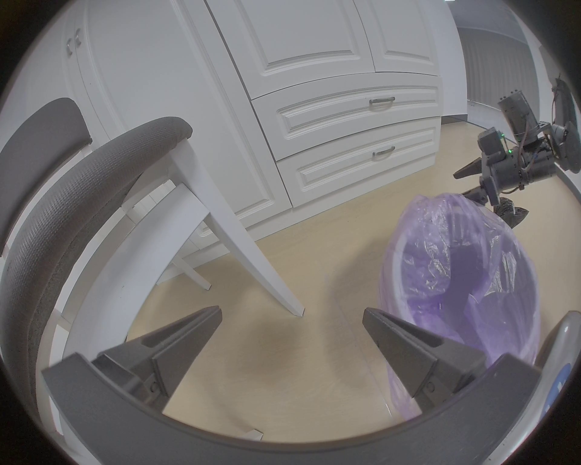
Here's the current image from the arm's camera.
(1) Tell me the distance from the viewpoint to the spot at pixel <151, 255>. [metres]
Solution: 0.091 m
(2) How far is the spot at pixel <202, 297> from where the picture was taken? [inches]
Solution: 20.1 in
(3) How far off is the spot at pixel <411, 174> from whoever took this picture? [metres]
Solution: 0.610 m
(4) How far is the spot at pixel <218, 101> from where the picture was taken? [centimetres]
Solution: 29.9 cm
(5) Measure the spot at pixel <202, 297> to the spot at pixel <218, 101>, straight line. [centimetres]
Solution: 62.0 cm
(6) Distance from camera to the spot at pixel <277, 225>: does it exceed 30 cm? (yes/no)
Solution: yes
